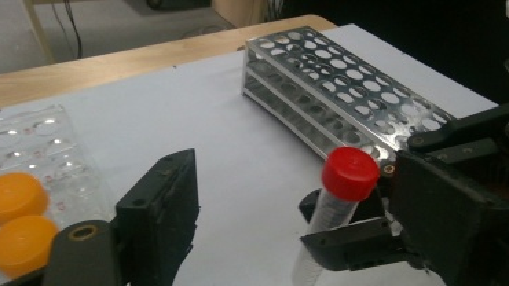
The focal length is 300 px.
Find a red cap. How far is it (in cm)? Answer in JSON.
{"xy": [350, 175], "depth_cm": 11.2}
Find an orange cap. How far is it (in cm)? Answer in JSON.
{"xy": [11, 197], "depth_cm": 11.5}
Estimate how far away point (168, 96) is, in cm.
36.3
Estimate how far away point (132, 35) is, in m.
1.778
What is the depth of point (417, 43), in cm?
99.7
